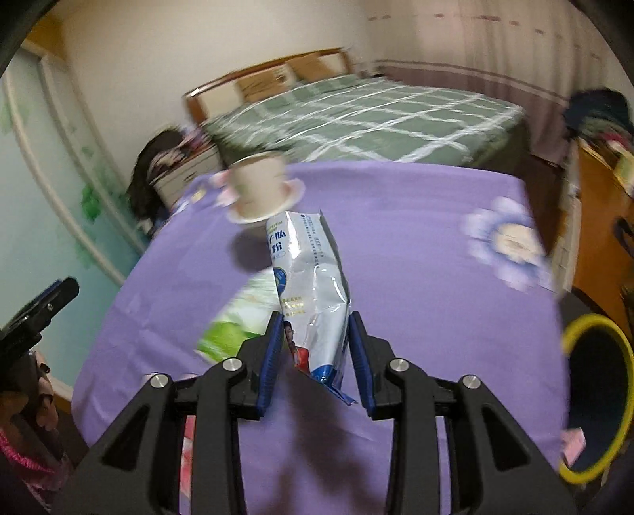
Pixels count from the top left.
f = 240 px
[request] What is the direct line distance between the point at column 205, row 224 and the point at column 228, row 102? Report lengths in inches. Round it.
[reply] 82 inches
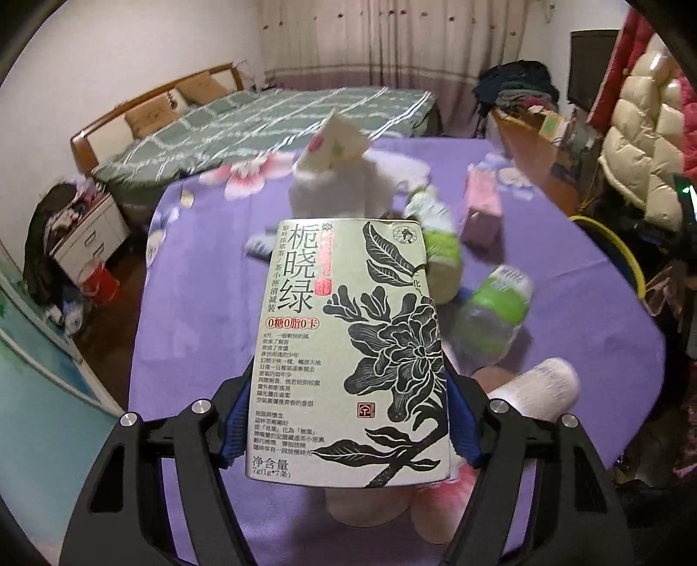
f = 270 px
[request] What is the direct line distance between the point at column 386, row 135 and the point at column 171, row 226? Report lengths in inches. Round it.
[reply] 34 inches
